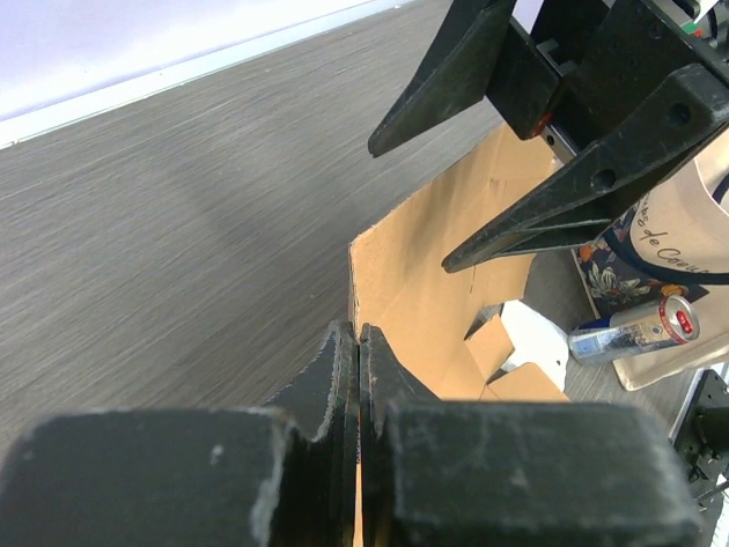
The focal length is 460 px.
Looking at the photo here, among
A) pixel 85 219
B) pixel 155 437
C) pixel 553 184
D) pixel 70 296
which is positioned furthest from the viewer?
pixel 85 219

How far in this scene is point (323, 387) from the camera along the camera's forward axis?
0.290 ft

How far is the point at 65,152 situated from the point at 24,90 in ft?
0.198

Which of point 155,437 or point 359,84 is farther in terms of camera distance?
point 359,84

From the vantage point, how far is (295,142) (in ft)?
1.685

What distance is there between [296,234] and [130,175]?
165mm

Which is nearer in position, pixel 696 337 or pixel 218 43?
pixel 696 337

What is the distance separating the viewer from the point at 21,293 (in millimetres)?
355

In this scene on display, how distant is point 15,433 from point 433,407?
0.399 meters

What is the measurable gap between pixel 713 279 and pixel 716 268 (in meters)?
0.013

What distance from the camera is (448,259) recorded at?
0.715 feet

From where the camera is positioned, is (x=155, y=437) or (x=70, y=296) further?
(x=70, y=296)

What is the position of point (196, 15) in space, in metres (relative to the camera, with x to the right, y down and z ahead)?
(-0.174, -0.267, 0.468)

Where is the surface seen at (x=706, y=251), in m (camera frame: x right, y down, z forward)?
(0.328, -0.021, 0.429)

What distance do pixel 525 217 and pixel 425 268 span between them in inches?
3.16

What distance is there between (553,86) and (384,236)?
0.106 m

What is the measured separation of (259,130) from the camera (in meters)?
0.500

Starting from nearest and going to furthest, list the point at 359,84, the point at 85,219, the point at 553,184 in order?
the point at 553,184, the point at 85,219, the point at 359,84

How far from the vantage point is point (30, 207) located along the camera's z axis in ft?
1.243

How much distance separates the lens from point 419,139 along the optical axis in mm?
598

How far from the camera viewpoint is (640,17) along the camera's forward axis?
15.9cm

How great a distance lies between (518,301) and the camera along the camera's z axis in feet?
1.832

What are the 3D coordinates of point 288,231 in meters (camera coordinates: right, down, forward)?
(-0.078, -0.043, 0.470)
